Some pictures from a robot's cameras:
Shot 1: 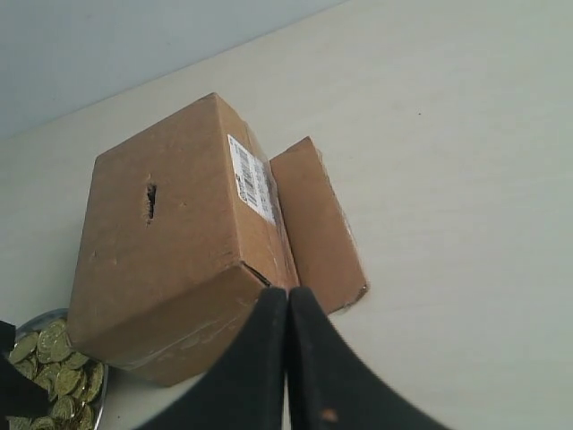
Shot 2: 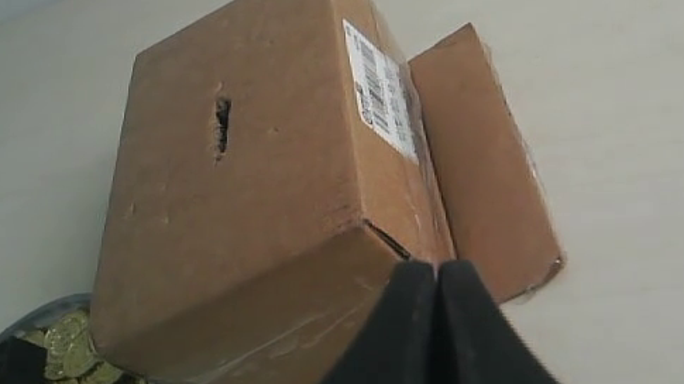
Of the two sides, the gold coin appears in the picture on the left.
